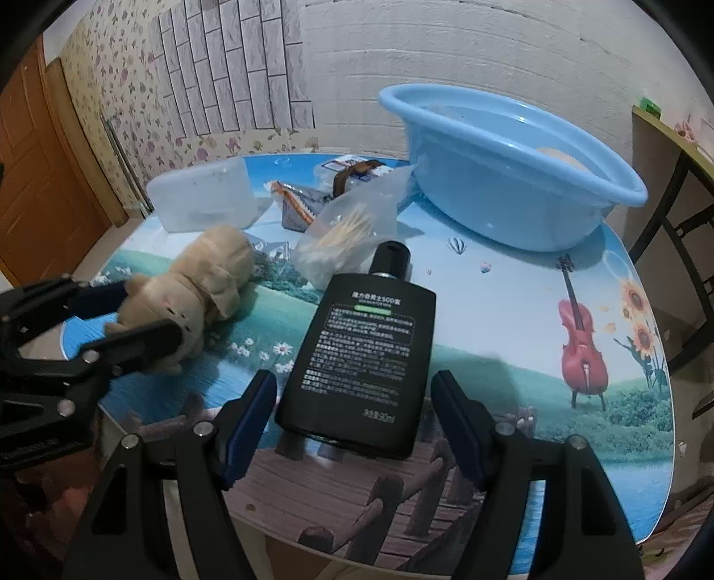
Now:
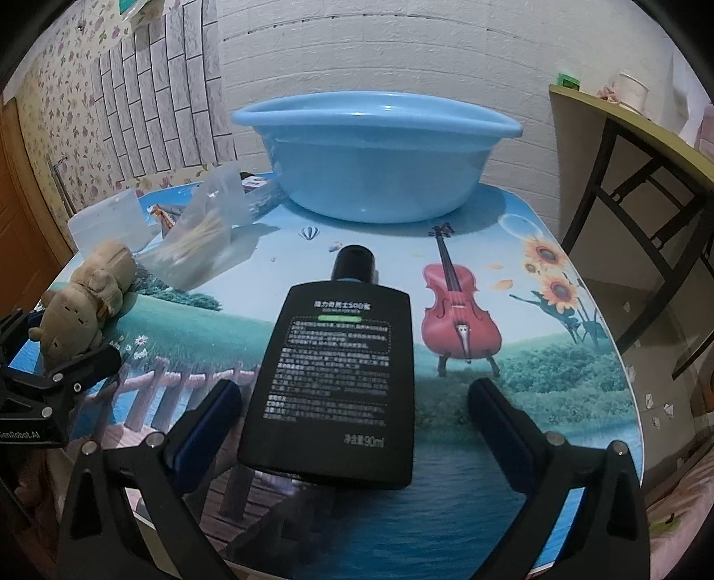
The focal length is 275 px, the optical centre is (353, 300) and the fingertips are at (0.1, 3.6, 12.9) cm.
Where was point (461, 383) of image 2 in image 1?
[583, 414]
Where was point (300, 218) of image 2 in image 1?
[441, 225]
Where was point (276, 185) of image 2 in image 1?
[414, 183]
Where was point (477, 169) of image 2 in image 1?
[602, 217]
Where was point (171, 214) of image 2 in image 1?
[300, 197]
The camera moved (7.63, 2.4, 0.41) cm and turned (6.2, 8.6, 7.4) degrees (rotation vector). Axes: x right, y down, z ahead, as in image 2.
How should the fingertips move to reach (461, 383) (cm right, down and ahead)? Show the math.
In image 1: (583, 414)
Lens distortion: too large to triangulate
Depth ≈ 11.6 cm
Right of the camera ≈ 5.0 cm
Down from the camera ≈ 3.8 cm
Offset = (right, down, depth) - fingertips = (5.0, 3.8, 11.6) - (0.1, 3.6, 12.9) = (4.9, 0.2, -1.3) cm
Between the fingers? maybe
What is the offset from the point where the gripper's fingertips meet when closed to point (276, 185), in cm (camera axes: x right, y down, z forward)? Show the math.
In image 1: (414, 183)
Lens distortion: too large to triangulate
Depth ≈ 22.9 cm
Right of the camera ≈ -7.1 cm
Down from the camera ≈ -10.5 cm
Offset = (right, down, depth) - fingertips = (-7.1, -10.5, 22.9) - (0.1, 3.6, 12.9) = (-7.2, -14.1, 10.0) cm
Between the fingers? no
